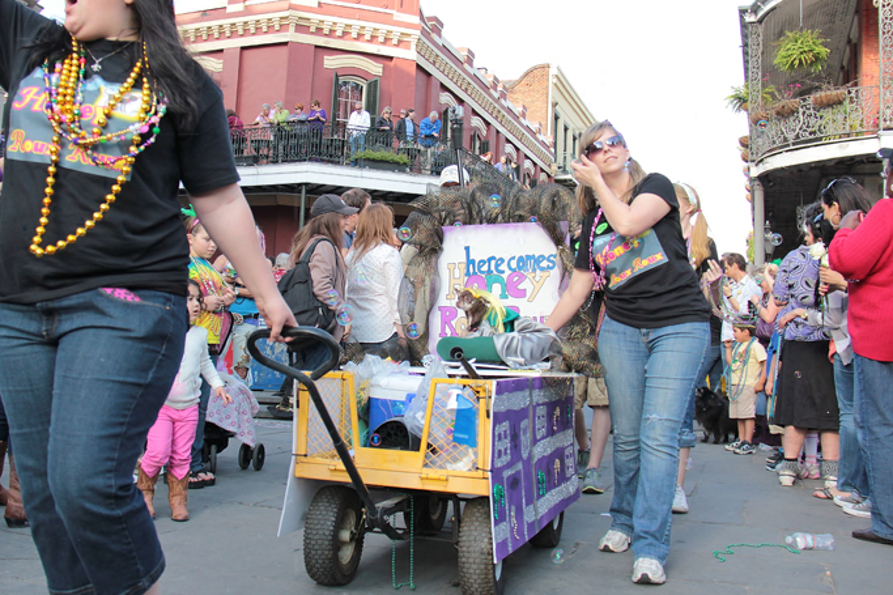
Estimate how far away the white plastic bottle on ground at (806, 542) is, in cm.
400.8
